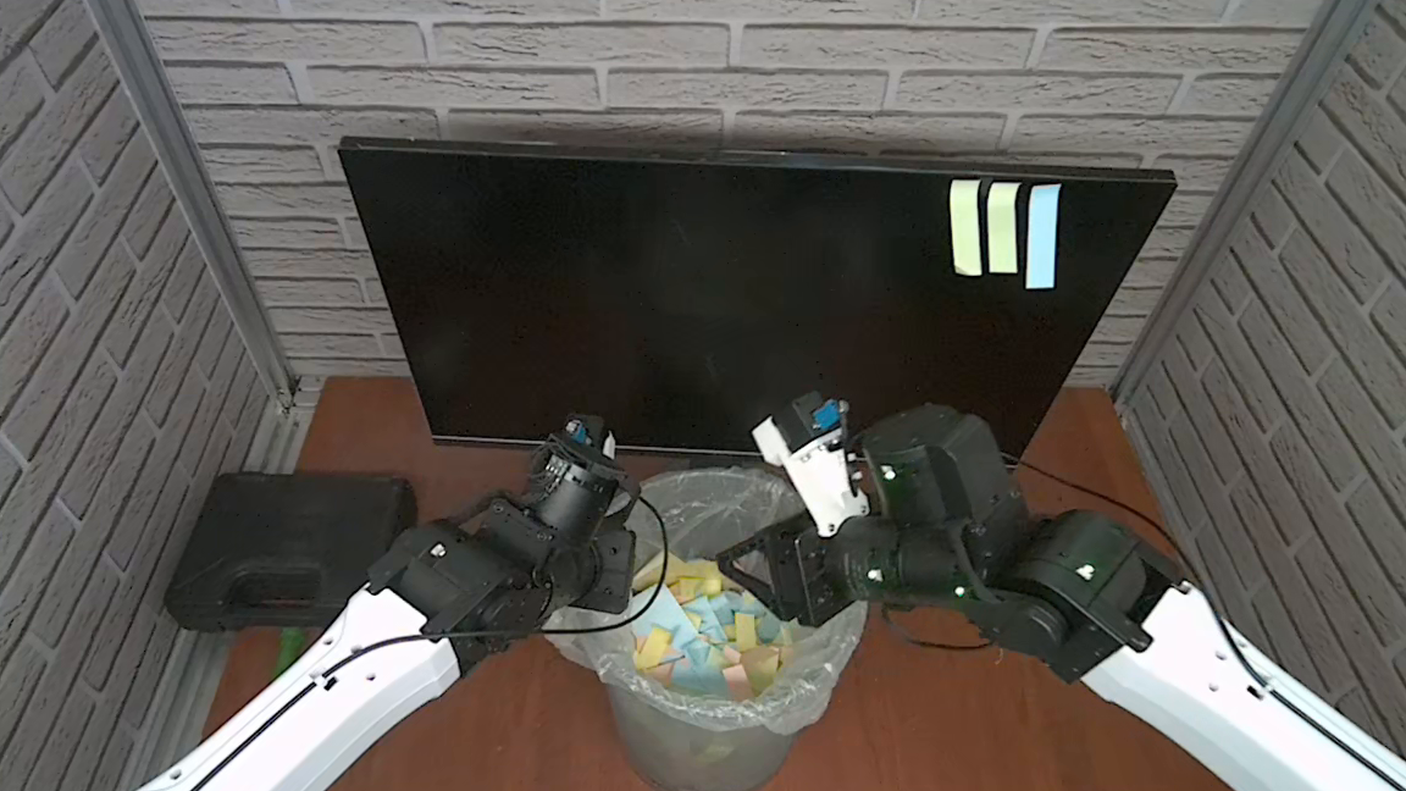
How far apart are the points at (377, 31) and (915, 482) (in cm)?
73.6
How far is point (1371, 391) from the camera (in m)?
0.841
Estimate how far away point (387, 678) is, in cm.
46.8
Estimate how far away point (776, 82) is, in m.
0.931
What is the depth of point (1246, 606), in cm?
101.7
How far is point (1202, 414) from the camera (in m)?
1.101
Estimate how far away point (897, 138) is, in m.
0.978
